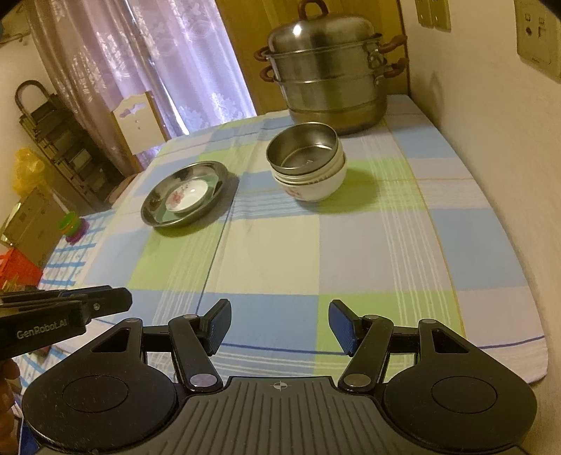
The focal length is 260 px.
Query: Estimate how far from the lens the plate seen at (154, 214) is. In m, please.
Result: 0.54m
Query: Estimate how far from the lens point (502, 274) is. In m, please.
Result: 0.25m
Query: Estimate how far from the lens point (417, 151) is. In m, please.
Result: 0.46m
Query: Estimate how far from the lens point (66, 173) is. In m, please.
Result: 1.63m
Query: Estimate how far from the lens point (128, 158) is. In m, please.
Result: 2.02m
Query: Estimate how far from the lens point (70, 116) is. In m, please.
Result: 1.63m
